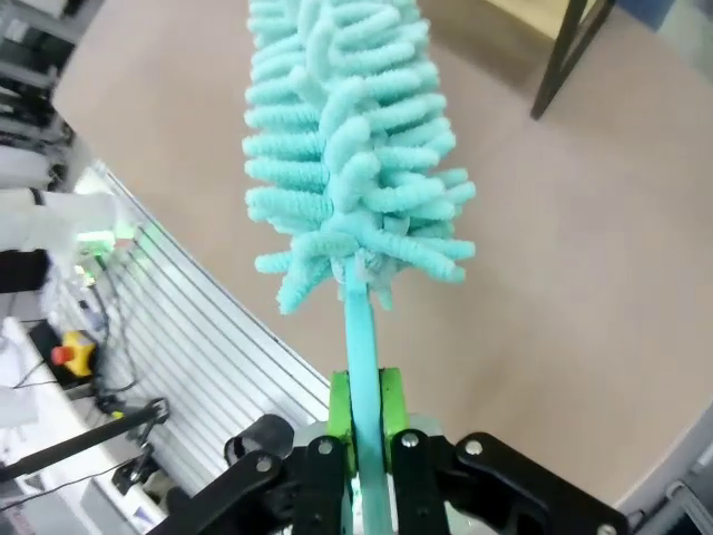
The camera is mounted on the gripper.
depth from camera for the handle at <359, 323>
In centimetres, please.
12.5 cm

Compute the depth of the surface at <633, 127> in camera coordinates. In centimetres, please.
32.8 cm

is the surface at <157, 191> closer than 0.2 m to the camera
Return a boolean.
false

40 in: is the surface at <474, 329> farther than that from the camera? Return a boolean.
false

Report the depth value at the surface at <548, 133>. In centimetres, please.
37.0 cm

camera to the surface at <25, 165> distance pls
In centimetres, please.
142.2 cm

